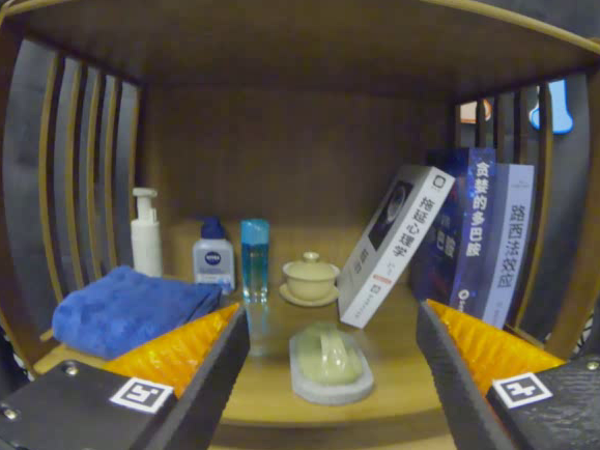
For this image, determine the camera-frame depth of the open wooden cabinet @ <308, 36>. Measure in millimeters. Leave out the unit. 272
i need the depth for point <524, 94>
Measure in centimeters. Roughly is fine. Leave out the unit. 32
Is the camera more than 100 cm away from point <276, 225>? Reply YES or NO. NO.
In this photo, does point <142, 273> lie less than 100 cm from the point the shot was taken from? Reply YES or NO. YES.
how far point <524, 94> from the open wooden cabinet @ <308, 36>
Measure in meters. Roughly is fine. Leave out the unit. 0.28
